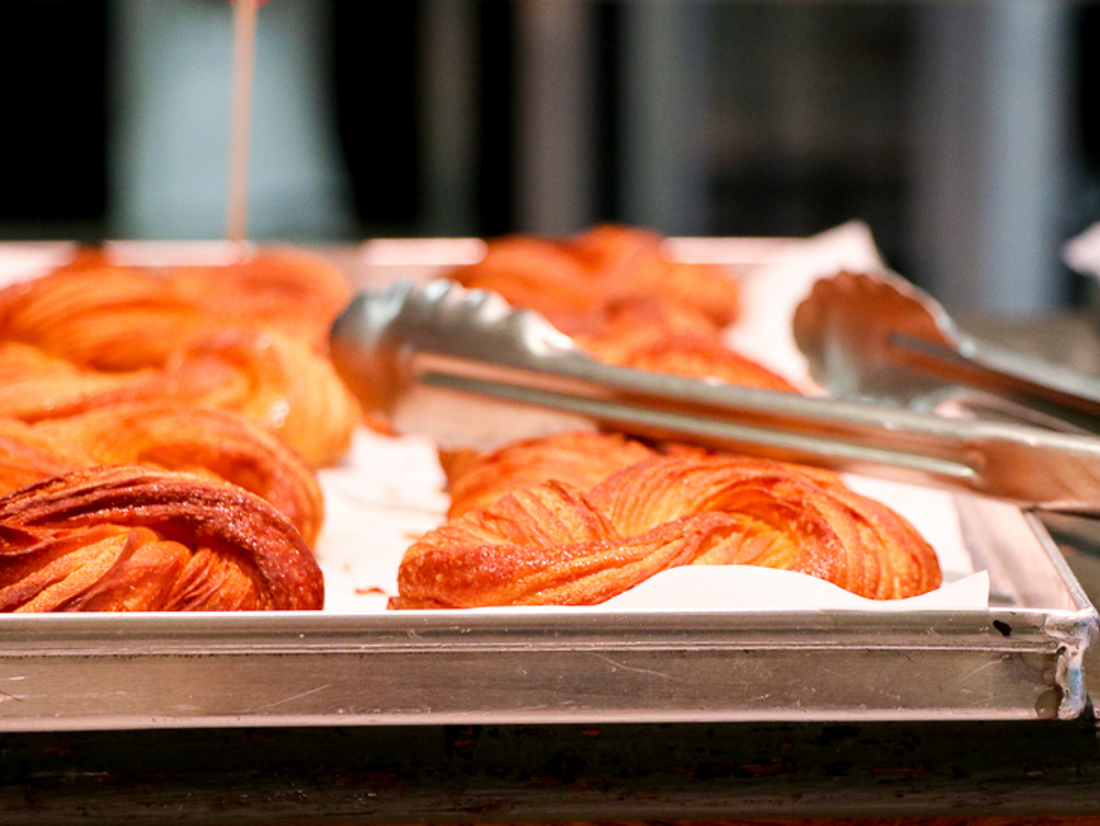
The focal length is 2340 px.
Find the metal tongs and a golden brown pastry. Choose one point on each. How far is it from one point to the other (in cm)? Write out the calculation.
Metal tongs: pixel (886, 440), depth ≈ 49.3 cm
Golden brown pastry: pixel (666, 535), depth ≈ 47.1 cm
Offset across the image ≈ 4.9 cm
Depth offset = 49.3 - 47.1 = 2.2 cm
Distance = sqrt(offset across the image^2 + depth offset^2) = sqrt(4.9^2 + 2.2^2) = 5.4 cm
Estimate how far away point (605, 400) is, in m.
0.52
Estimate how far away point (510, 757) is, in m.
0.42
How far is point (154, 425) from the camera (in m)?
0.53
